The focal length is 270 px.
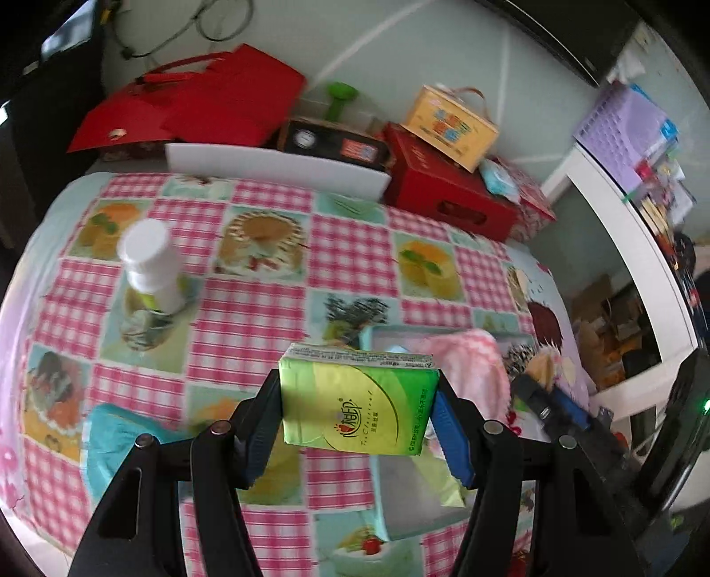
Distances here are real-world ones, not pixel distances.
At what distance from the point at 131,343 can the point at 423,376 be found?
29.1 centimetres

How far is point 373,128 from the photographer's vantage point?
0.613 metres

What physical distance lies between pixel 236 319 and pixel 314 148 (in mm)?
300

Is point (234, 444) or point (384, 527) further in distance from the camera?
point (384, 527)

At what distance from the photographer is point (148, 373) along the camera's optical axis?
0.213 metres

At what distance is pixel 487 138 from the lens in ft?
1.513

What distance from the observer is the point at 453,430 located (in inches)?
3.00

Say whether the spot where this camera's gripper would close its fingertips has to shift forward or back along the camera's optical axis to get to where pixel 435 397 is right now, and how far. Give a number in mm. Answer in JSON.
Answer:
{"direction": "back", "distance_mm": 32}

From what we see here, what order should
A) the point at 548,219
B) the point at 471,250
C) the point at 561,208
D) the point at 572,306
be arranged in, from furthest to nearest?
1. the point at 572,306
2. the point at 561,208
3. the point at 548,219
4. the point at 471,250

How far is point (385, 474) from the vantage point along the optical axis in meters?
0.239

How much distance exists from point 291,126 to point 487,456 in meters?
0.453

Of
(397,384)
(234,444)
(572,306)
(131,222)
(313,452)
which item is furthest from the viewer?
(572,306)

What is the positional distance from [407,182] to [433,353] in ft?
1.153

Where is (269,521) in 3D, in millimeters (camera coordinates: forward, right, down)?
(187, -79, 202)

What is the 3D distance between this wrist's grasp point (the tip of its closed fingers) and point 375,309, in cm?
20.9

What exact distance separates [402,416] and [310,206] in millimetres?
349

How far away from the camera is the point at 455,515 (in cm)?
23.0

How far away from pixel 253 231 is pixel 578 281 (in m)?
1.774

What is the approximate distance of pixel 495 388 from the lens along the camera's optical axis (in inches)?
10.31

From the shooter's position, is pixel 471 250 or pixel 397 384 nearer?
pixel 397 384

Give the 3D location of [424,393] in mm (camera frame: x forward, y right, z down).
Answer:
(98, 27, 34)

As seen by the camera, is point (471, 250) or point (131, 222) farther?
point (471, 250)

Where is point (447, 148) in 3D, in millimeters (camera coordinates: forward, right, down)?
(534, 218, -365)

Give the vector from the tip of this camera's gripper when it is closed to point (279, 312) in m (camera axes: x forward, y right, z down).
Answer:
(0.165, -0.082, -0.027)

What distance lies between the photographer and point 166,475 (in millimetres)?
53

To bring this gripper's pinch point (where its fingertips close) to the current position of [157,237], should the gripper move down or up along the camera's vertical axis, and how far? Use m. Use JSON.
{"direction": "up", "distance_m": 0.092}

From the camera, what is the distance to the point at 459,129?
1.591ft
